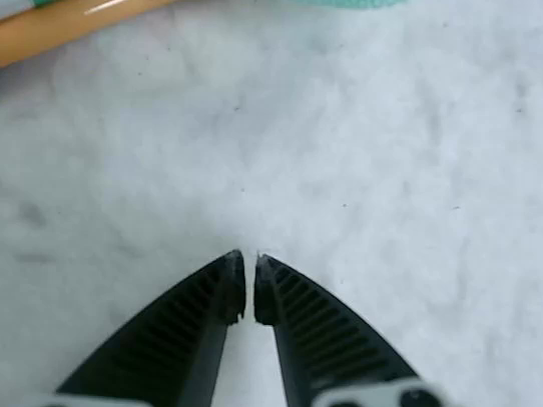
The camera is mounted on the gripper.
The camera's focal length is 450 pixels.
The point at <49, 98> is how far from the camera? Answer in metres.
Approx. 0.151 m

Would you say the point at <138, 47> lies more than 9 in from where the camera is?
Nope

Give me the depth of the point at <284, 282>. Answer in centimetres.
Approx. 12.2 cm

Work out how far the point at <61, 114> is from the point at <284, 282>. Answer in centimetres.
Approx. 9.4 cm

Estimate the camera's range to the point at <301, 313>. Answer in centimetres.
Approx. 10.9 cm

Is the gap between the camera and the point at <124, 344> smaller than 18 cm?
Yep

